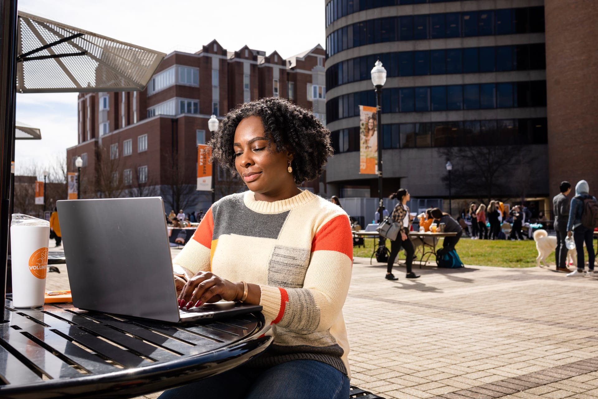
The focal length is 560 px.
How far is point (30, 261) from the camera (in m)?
2.074
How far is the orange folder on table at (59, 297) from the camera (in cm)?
232.0
